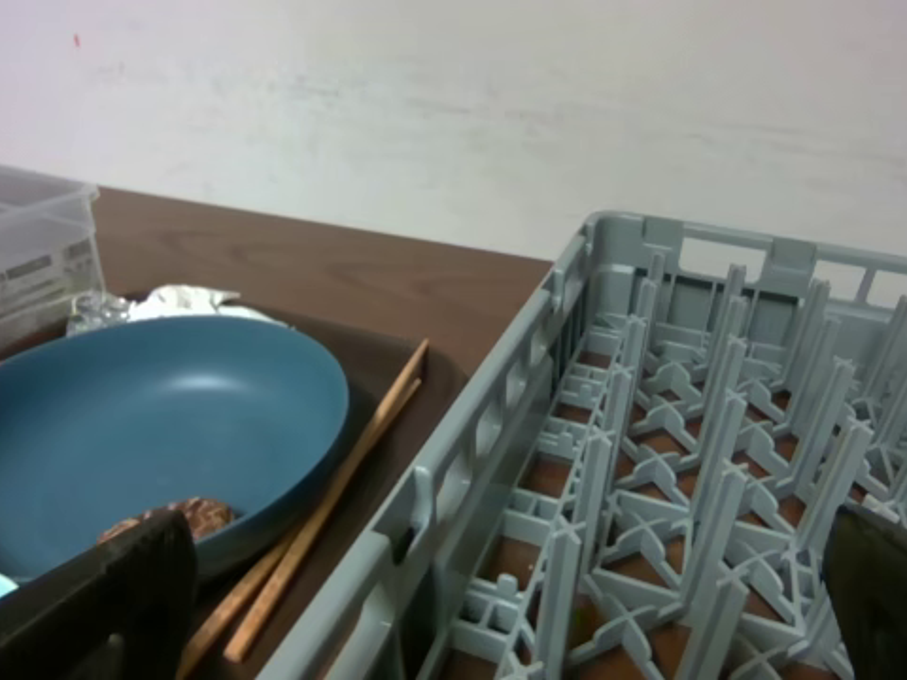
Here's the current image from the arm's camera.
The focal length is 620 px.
| jaw tip to the blue plate @ x=148, y=414 distance | 14 inches |
